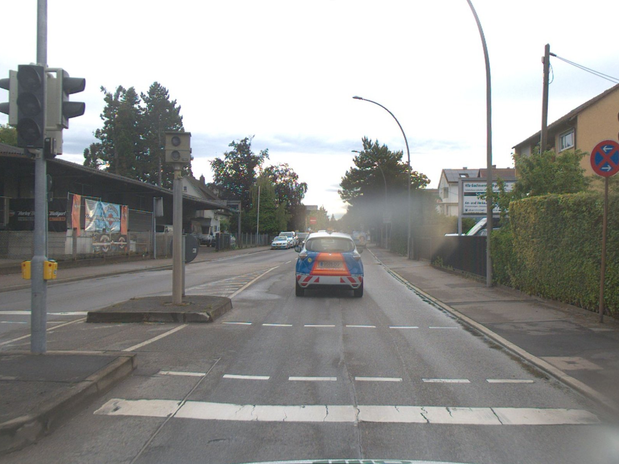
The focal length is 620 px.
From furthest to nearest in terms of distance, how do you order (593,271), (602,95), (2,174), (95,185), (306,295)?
1. (602,95)
2. (95,185)
3. (2,174)
4. (306,295)
5. (593,271)

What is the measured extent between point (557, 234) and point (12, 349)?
9981mm

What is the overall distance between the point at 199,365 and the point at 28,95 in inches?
133

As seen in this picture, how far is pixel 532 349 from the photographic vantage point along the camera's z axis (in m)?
8.21

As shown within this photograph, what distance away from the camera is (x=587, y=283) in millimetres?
11309

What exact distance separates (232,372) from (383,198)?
69.5 meters

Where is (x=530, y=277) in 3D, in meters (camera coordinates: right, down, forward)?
(5.16, 1.01, 14.41)

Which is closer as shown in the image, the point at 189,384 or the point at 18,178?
the point at 189,384

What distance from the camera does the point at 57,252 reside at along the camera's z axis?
26.9m

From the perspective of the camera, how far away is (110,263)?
28624 millimetres

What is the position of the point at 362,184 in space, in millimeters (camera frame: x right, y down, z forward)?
(6537, -5550, 76393)

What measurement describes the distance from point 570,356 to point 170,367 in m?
4.93

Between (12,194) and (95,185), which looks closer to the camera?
(12,194)

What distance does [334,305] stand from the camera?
569 inches

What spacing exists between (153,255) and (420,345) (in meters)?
31.0

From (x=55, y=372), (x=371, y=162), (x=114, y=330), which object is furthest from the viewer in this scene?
(x=371, y=162)

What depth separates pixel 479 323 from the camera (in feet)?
35.4

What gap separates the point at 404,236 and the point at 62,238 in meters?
24.4

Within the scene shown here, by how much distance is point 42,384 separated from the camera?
5488 mm

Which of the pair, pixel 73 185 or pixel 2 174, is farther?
pixel 73 185

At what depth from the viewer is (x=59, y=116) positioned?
7.07m

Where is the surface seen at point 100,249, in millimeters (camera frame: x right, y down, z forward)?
(-9072, 715, 27425)

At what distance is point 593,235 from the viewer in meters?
11.0
